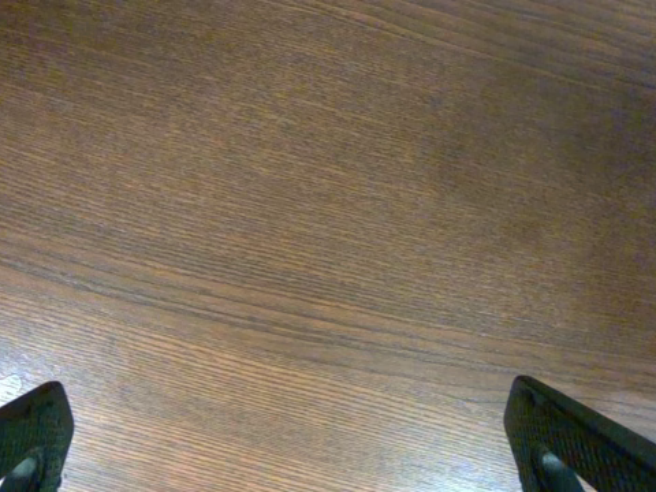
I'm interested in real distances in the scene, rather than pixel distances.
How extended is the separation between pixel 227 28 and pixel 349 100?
72mm

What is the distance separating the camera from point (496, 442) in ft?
0.764

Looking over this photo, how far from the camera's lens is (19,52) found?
21.3 centimetres

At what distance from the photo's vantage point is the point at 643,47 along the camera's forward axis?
0.236 metres

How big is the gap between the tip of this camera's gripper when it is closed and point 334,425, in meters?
0.144

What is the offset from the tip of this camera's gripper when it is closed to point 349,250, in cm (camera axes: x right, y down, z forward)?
(1.9, -3.2, 13.1)

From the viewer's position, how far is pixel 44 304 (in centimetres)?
21.4

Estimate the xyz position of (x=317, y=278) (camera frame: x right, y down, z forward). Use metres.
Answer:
(-0.006, 0.016, 0.225)

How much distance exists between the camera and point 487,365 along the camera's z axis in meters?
0.232

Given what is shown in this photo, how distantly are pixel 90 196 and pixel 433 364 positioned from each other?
0.637 ft

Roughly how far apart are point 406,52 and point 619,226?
5.50 inches

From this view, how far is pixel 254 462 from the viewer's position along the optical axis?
0.224 metres

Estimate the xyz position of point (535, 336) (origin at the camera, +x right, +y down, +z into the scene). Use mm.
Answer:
(105, 46, 234)

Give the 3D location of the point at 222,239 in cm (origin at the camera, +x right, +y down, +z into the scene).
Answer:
(-5.4, -0.3, 22.1)

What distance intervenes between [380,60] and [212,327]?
16.0 cm

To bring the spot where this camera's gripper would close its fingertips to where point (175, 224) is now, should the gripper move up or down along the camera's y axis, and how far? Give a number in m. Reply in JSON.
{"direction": "up", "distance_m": 0.045}

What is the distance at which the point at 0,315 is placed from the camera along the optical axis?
21.3cm

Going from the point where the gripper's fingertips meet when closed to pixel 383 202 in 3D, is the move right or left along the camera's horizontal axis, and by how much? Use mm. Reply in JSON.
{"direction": "right", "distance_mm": 36}

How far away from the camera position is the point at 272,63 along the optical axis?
8.77 inches

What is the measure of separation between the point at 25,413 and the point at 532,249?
22.5cm

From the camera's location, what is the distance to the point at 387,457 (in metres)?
0.229

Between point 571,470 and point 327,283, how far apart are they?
0.509 feet
